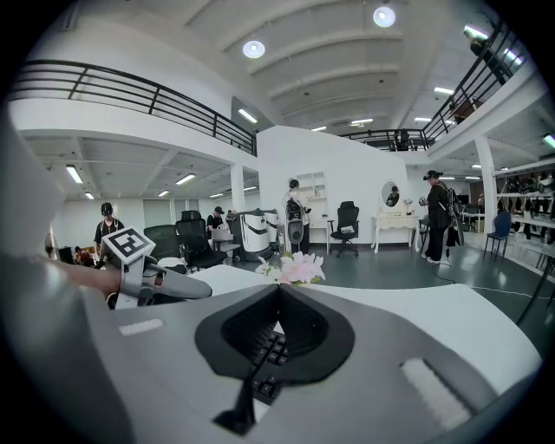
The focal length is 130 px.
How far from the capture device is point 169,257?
1381mm

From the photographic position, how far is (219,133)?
256.9 centimetres

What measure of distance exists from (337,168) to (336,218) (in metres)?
1.14

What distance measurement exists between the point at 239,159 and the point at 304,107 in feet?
13.18

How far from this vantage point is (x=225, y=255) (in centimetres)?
177.5

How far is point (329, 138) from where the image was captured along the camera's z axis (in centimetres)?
268.2

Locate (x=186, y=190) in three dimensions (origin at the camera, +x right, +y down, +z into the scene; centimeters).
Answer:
(-378.8, -122.8, 456.5)

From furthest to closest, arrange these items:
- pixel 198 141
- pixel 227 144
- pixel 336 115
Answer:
pixel 336 115 > pixel 227 144 > pixel 198 141

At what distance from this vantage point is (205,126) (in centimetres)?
230.5

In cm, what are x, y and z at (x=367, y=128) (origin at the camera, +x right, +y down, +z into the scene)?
(402.1, -423.5, 462.3)

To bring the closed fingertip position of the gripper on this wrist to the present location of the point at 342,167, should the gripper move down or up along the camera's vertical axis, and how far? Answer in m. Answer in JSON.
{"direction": "up", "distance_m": 1.233}

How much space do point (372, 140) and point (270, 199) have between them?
365.4 centimetres

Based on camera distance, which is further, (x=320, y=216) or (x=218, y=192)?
(x=218, y=192)

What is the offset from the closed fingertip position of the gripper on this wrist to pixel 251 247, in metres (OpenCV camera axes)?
(-0.531, 0.466, 2.358)

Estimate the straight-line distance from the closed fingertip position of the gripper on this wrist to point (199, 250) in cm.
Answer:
205.2

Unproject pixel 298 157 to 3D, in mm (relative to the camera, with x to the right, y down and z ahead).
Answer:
(467, -1565, 3032)

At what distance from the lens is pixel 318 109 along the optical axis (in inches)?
177.99

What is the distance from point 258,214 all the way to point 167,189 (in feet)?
13.87

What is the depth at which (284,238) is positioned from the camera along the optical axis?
2.93 metres

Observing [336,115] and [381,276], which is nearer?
[381,276]

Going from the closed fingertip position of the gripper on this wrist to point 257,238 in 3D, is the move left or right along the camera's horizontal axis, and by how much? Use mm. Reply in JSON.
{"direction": "left", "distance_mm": 431}

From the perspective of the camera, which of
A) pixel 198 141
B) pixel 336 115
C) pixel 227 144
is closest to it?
pixel 198 141

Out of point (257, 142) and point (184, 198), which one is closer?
point (257, 142)

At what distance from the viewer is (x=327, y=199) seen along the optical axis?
2.82 meters

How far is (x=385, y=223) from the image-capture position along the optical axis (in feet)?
7.02

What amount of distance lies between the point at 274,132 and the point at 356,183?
2564mm

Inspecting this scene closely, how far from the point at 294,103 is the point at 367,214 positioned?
5.19 metres
